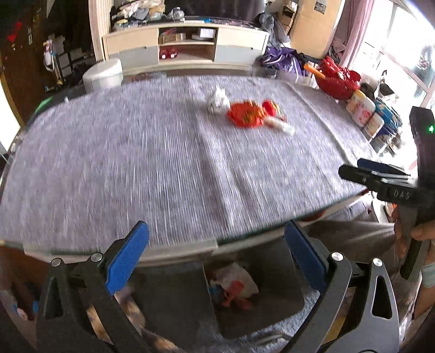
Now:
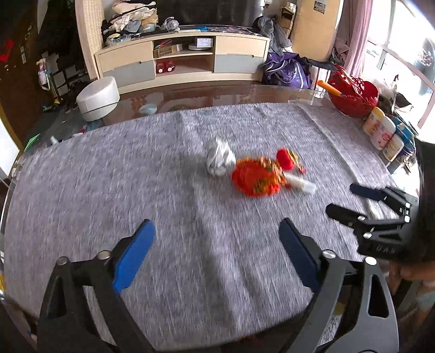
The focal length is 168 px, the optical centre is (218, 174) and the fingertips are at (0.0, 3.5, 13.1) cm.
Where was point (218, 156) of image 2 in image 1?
[217, 97]
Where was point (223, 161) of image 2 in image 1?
[221, 102]
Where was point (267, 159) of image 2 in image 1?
[254, 102]
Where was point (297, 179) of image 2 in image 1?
[278, 121]
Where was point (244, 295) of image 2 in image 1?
[236, 193]
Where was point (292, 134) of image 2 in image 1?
[277, 98]
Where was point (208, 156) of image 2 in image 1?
[209, 99]
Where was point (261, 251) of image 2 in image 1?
[249, 162]
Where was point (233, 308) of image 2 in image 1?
[225, 202]
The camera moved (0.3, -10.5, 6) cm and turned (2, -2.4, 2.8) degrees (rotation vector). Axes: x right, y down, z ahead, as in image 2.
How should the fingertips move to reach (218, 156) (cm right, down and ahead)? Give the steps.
Same point in image 1: (217, 97)
Lens distortion: too large to triangulate
Estimated depth ≈ 22.3 cm
Right of the camera = (x − centre x) × depth / focal length = (218 − 218) × 22.3 / 168 = 0.0 cm
Down from the camera = (y − centre y) × depth / focal length = (156 − 174) × 22.3 / 168 = -2.4 cm
Offset = (right, down, depth) − fingertips = (0.0, -2.4, 22.3) − (0.0, 3.5, 13.1) = (0.0, -5.9, 9.2) cm
Between the fingers? no
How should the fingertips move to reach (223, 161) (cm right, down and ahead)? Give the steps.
Same point in image 1: (221, 102)
Lens distortion: too large to triangulate
Estimated depth ≈ 23.1 cm
Right of the camera ≈ 0.8 cm
Down from the camera ≈ -1.9 cm
Offset = (right, down, depth) − fingertips = (0.8, -1.9, 23.1) − (0.0, 3.5, 13.1) = (0.8, -5.4, 10.0) cm
Between the fingers? no
